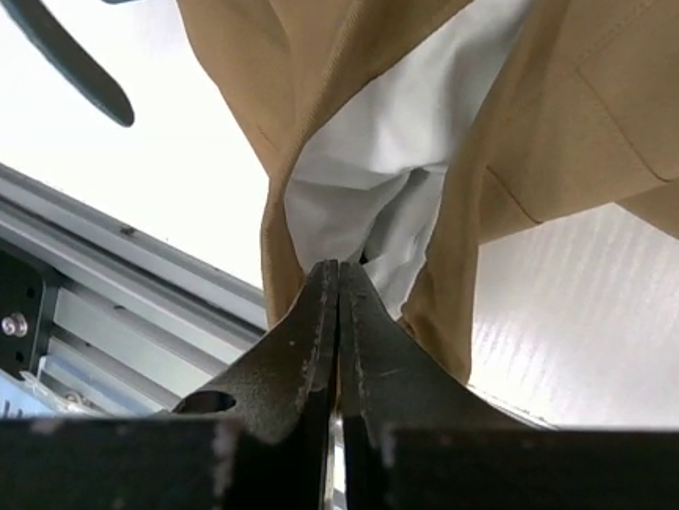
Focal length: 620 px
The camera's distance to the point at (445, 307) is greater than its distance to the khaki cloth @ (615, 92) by 4.1 cm.
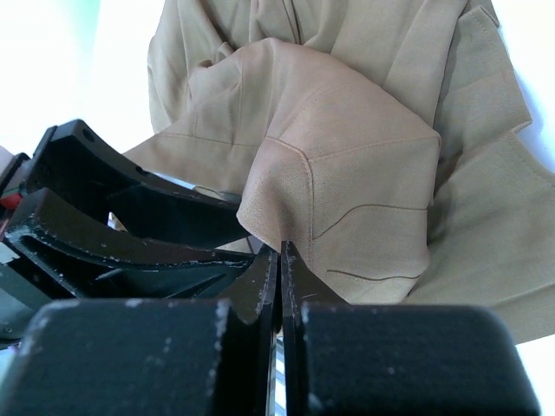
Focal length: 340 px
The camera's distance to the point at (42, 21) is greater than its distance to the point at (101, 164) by 41.0 cm.
